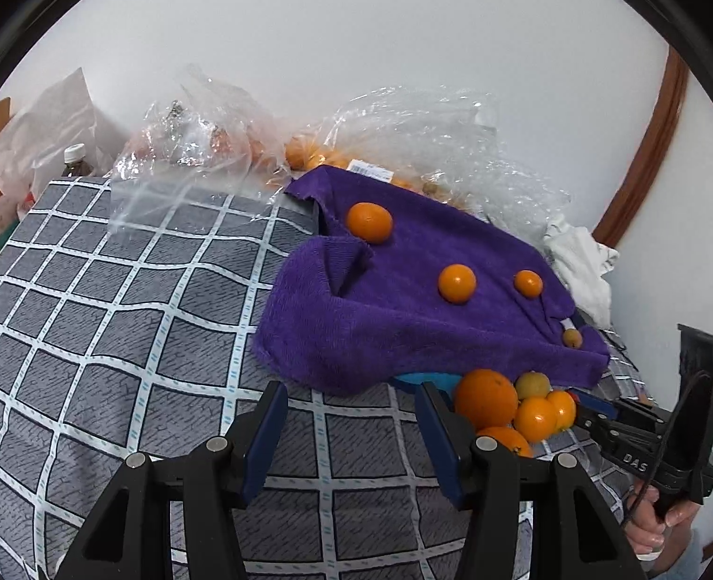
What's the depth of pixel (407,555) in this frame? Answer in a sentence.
The distance from the camera to pixel (407,555) is 8.4 cm.
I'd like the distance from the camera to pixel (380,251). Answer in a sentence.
Pixel (380,251) sits 25.3 cm from the camera.
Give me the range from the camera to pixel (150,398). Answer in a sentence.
Pixel (150,398) sits 9.8 cm from the camera.
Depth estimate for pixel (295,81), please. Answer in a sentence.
In this image, the depth of pixel (295,81) is roughly 34.1 cm.
